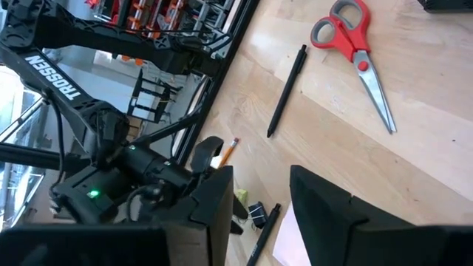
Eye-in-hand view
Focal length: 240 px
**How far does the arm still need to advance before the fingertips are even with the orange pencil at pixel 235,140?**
About 33.5 cm, forward only.

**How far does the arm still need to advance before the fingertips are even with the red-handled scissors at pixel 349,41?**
About 19.5 cm, forward only.

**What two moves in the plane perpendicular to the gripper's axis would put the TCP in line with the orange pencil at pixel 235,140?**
Go 1.6 cm to the left and 11.7 cm down.

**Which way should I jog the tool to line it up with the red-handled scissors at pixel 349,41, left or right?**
The red-handled scissors at pixel 349,41? right.

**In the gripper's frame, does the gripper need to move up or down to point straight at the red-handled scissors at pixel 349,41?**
Move the gripper up.

